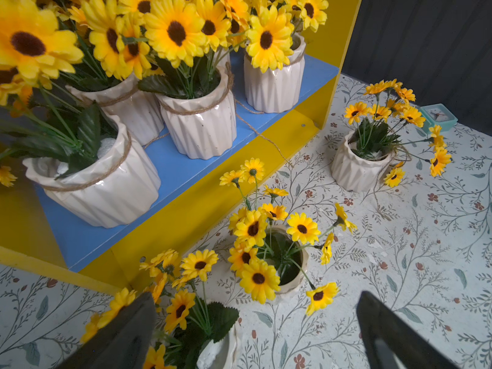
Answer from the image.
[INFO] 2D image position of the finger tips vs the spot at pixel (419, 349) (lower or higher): higher
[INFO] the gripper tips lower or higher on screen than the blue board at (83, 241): lower
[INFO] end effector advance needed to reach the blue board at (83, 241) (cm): 10.8
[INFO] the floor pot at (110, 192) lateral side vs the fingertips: left
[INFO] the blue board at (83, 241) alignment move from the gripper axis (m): left: 0.181 and down: 0.061
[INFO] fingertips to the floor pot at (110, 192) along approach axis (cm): 10.3
